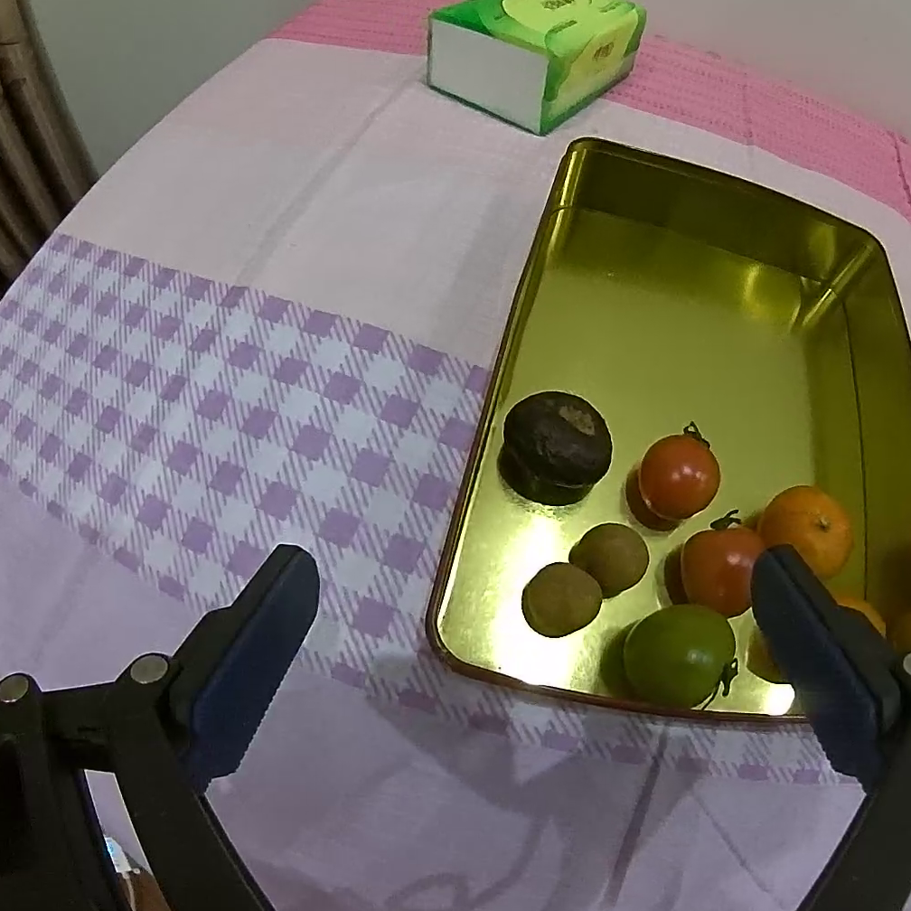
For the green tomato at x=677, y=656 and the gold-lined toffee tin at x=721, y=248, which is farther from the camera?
The gold-lined toffee tin

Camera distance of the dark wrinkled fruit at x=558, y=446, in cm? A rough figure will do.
18 centimeters

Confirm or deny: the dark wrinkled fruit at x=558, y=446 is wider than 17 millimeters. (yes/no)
Yes

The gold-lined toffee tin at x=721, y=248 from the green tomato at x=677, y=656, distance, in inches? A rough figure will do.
8 inches

